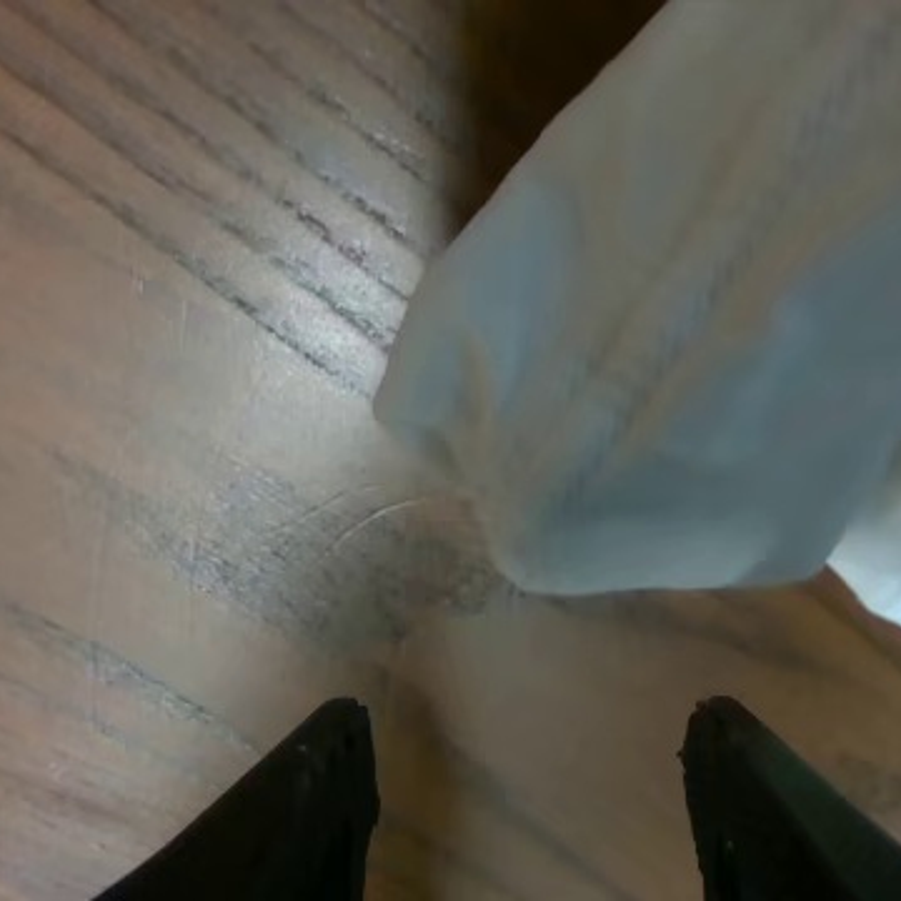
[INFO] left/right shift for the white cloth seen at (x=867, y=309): Right 2.9 centimeters.
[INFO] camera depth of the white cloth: 6.8 centimeters.
